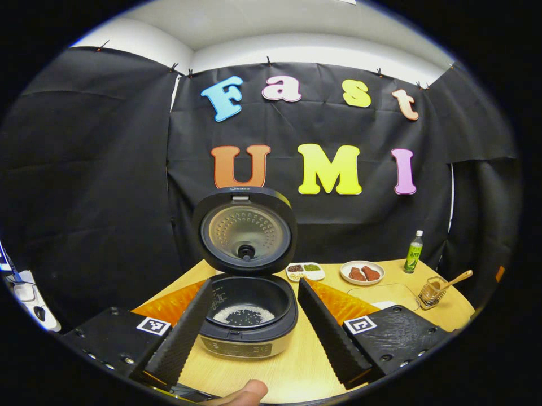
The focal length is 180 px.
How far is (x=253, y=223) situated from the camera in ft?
1.226

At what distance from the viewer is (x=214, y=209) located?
352 mm

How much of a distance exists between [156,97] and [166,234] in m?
0.949

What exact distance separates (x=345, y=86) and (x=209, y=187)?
108.9cm

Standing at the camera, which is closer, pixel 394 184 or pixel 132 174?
pixel 132 174

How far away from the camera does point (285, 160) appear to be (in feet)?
3.040

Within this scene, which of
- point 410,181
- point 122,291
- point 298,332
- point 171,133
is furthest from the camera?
point 171,133

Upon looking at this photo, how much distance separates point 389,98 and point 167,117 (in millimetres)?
1432

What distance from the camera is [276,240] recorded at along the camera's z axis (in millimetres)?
384

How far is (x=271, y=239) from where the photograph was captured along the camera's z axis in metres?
0.386

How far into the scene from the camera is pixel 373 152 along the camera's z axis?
875mm

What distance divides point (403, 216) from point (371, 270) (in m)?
0.476

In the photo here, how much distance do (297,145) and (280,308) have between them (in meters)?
0.855

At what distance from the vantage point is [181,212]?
3.075 ft

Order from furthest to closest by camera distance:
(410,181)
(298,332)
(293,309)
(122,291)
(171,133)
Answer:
(171,133), (410,181), (122,291), (298,332), (293,309)

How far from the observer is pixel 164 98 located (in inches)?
31.13

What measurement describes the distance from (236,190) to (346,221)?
76.6 cm

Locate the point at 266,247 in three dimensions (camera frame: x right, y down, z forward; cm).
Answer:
(-0.9, 11.5, 39.6)

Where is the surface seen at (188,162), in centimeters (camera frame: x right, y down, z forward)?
(-45.9, -26.4, 91.5)

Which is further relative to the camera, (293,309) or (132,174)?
(132,174)

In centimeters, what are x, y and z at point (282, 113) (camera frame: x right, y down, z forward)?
(6.7, -56.8, 89.5)

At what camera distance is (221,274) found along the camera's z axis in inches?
16.25

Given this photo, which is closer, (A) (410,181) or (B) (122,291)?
(B) (122,291)
